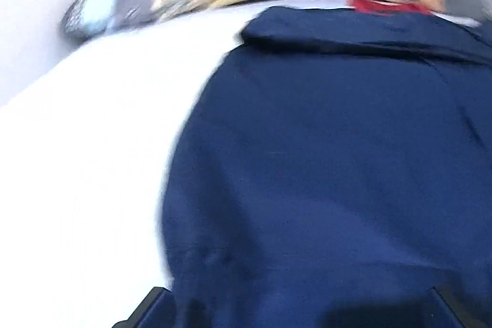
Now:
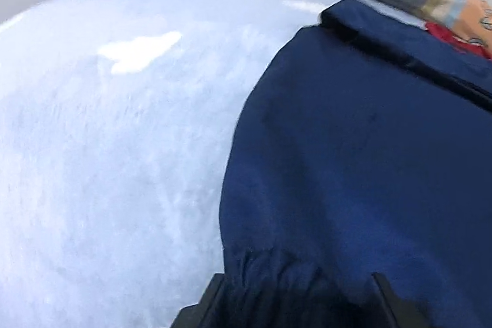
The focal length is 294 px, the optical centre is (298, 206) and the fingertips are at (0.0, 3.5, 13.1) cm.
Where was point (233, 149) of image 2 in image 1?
[169, 179]
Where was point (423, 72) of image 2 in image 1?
[343, 51]
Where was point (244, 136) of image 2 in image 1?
[177, 165]
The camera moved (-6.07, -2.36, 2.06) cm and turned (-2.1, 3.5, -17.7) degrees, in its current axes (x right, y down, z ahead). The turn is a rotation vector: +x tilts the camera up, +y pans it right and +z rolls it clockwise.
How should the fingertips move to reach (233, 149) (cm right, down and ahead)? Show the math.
In image 1: (169, 179)
Lens distortion: too large to triangulate
Estimated depth: about 15.4 cm
Right of the camera = (x - centre x) * depth / focal length = (233 - 298) * 15.4 / 294 = -3.4 cm
Down from the camera = (y - centre y) * depth / focal length = (149 - 206) * 15.4 / 294 = -3.0 cm
From the fingertips = (right, down, depth) - fingertips = (-3.4, -3.0, 15.4) - (0.0, 3.5, 13.1) = (-3.4, -6.5, 2.3) cm
Between the fingers? no
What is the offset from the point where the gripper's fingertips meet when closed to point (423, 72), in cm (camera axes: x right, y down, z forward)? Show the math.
In image 1: (343, 51)
Lens distortion: too large to triangulate
Estimated depth: about 27.5 cm
Right of the camera: about 13.6 cm
Down from the camera: about -14.5 cm
From the fingertips = (right, down, depth) - fingertips = (13.6, -14.5, 27.5) - (0.0, 3.5, 13.1) = (13.6, -18.0, 14.4) cm
Between the fingers? no
